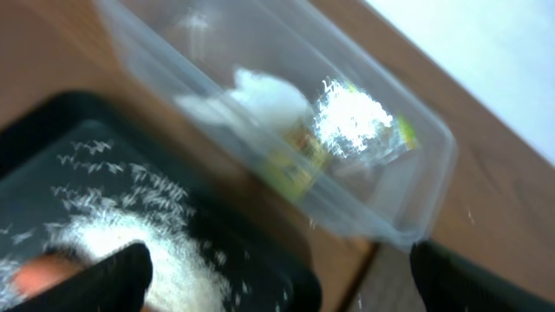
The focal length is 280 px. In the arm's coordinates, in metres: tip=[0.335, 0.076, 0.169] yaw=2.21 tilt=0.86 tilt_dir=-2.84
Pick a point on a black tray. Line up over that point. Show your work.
Black tray: at (75, 118)
Going straight down, the gripper lands at: (206, 255)
Gap right in the image ≈ -0.122 m
Gap up in the image ≈ 0.111 m
Image right, in the arm's axes = (cos(yaw), sin(yaw)) = (cos(2.21), sin(2.21)) = (-0.597, 0.803)
Image up, in the arm's axes = (-sin(yaw), cos(yaw)) = (-0.803, -0.597)
Move = gap right × image right + gap up × image up = -0.122 × (-0.597, 0.803) + 0.111 × (-0.803, -0.597) = (-0.016, -0.164) m
Goal = tip + move = (0.335, 0.076) + (-0.016, -0.164) = (0.319, -0.088) m
Length of the move = √((-0.016)² + (-0.164)²) = 0.165 m
Lined up already (within 0.02 m)? 0.165 ≥ 0.02, so no
